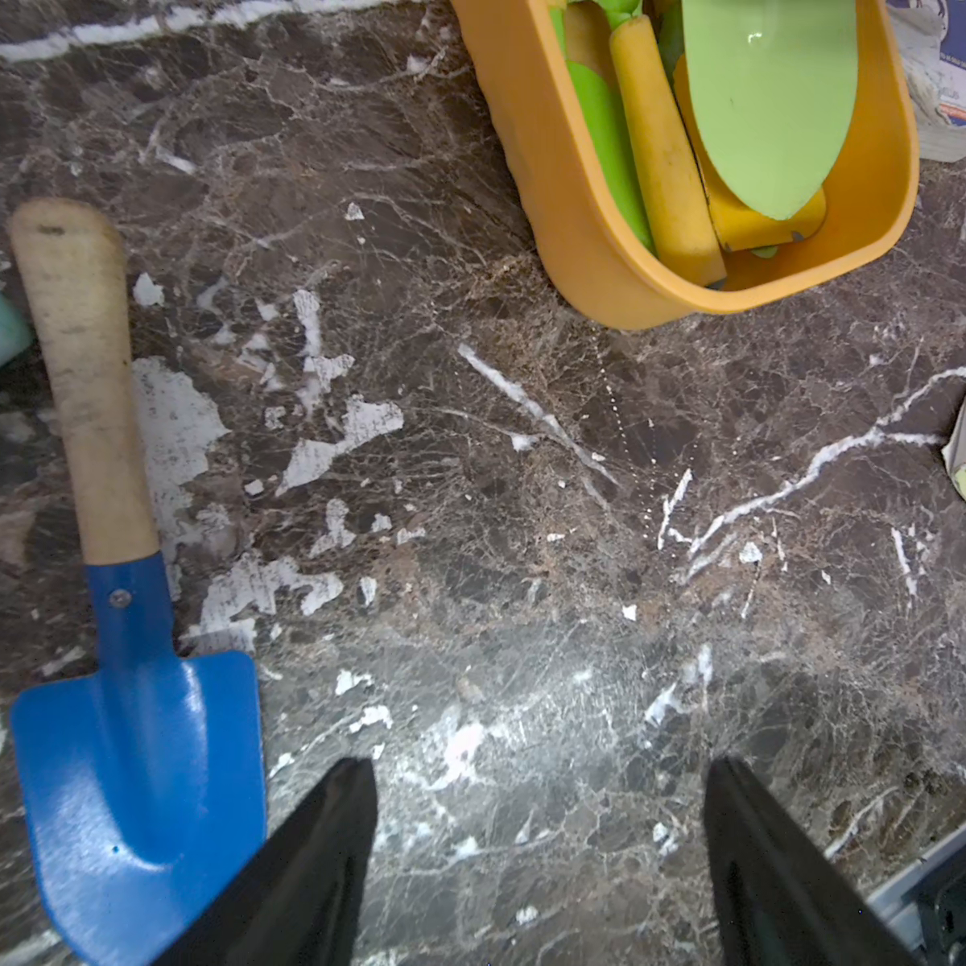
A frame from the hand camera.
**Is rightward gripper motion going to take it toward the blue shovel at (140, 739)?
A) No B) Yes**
A

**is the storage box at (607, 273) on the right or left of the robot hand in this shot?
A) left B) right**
B

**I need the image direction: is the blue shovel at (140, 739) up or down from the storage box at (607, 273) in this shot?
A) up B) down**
B

